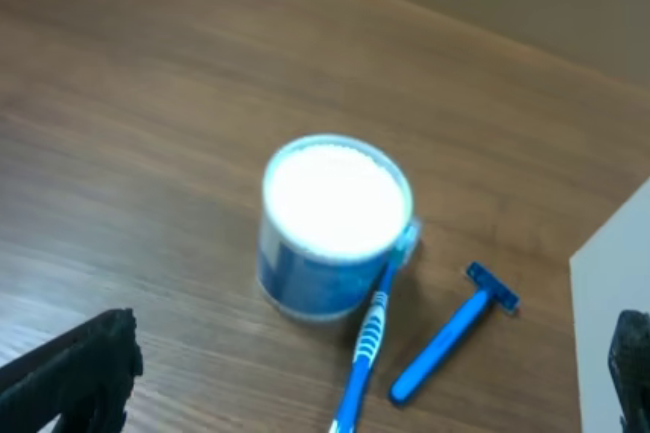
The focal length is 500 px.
- Scanning the image left to right, which of the blue razor at column 492, row 290 or the blue toothbrush at column 371, row 331 would the arm reach last?
- The blue razor.
- If the wrist camera were rolled a full turn about its viewing axis before the shot, which side of the blue toothbrush at column 371, row 331 would the blue razor at column 492, row 290 appear on, right or left?
- Right.
